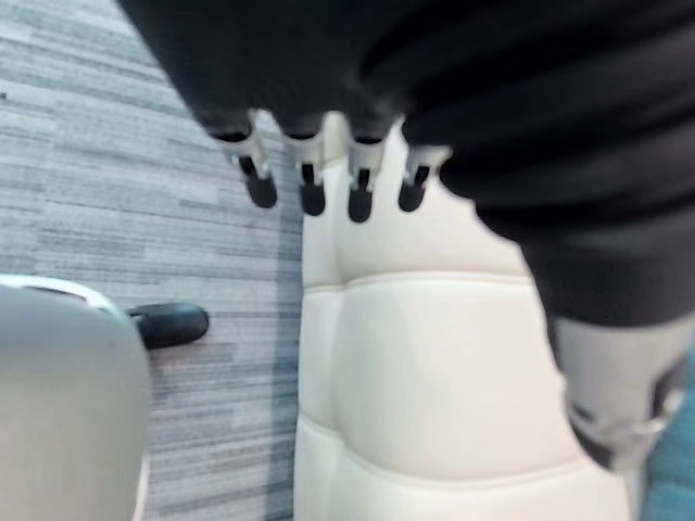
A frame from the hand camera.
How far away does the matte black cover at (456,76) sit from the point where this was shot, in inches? 2.1 inches.
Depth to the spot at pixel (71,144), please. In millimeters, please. 489 millimeters.
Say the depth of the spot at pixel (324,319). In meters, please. 0.430 meters.
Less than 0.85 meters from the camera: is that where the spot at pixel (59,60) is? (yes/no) Yes.
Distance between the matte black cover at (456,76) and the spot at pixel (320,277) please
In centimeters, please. 40.5 centimeters.
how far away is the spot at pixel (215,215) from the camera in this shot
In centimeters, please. 56.8 centimeters.
